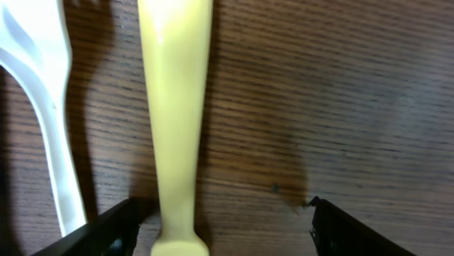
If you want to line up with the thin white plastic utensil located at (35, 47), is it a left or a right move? left
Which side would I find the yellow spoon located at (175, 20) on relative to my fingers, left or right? Left, I think.
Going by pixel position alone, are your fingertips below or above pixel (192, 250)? The fingertips appear above pixel (192, 250) in the 2D image.
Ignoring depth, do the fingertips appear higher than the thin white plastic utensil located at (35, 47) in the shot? No.
